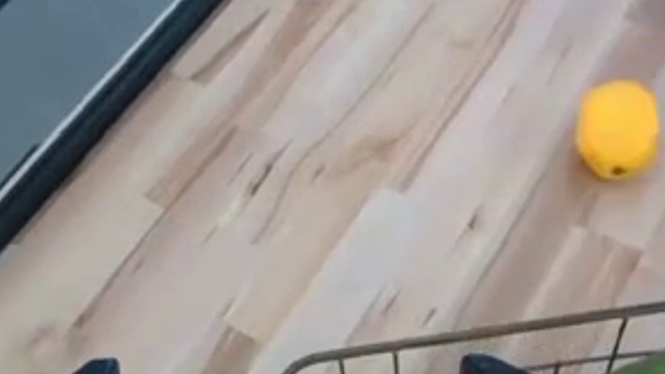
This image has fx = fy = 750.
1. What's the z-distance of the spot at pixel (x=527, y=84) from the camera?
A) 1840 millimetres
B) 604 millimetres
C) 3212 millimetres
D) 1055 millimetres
B
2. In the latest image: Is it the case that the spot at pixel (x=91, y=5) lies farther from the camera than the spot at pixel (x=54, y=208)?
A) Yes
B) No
A
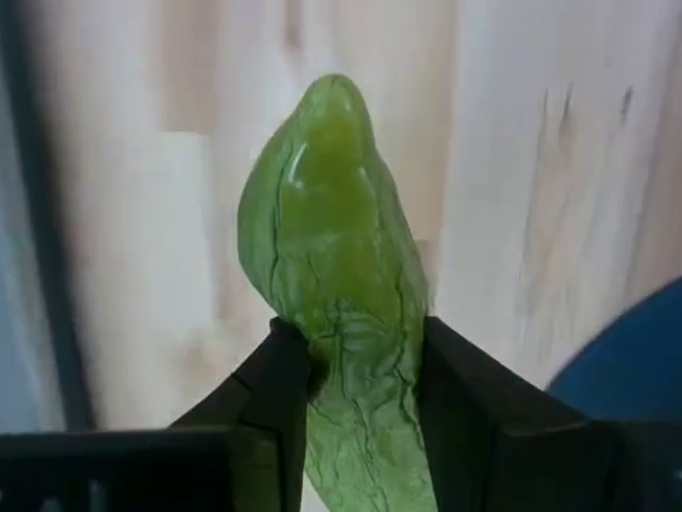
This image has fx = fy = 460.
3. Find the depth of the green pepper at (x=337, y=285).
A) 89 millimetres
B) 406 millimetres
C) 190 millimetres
A
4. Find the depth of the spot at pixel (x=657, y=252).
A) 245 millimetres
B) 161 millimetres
A
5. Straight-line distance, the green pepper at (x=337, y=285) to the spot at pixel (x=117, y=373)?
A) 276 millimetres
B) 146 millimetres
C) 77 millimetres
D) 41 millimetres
A
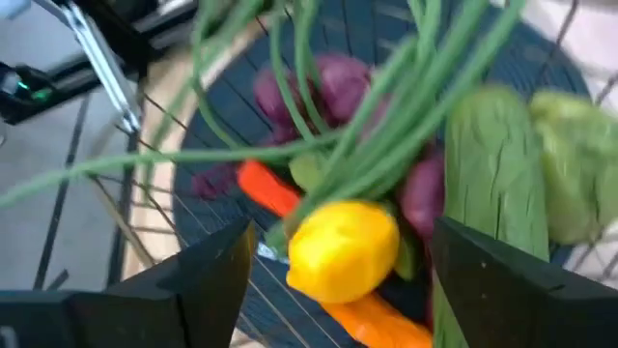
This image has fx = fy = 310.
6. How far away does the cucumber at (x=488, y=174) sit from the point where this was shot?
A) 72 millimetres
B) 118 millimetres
B
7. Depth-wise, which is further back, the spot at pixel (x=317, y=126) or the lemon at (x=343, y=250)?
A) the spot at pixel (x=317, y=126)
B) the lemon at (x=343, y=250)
A
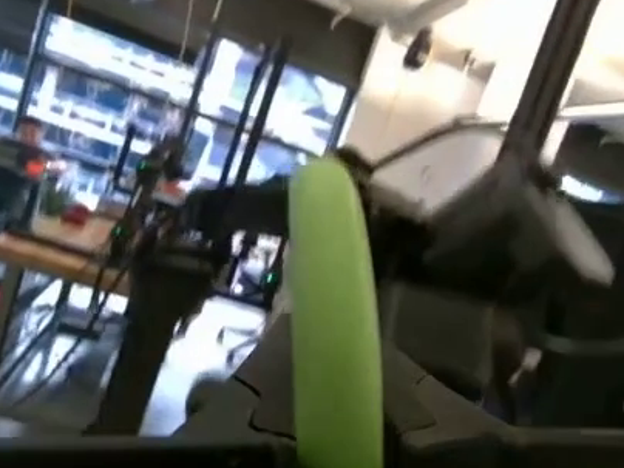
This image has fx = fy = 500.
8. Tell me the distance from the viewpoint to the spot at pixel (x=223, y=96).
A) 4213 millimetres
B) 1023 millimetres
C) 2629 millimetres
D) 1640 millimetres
A
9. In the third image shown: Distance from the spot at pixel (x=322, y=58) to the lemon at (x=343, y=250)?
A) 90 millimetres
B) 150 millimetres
B
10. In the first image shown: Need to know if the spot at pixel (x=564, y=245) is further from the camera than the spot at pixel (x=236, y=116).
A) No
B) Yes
A
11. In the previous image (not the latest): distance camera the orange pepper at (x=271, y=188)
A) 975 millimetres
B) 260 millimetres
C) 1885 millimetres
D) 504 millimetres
B
